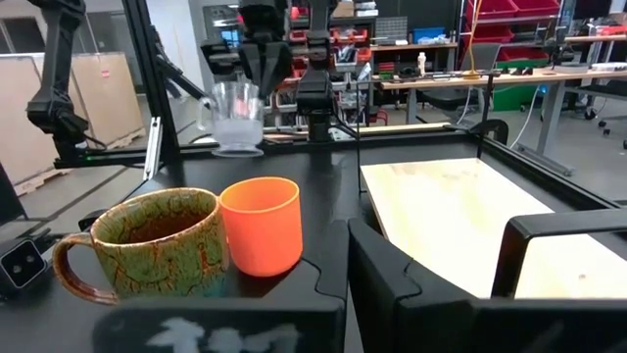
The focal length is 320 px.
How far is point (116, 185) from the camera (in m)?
3.044
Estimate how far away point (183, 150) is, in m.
0.775
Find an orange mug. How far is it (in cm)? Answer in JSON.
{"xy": [260, 201], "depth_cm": 38.1}
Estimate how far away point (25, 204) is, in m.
2.767
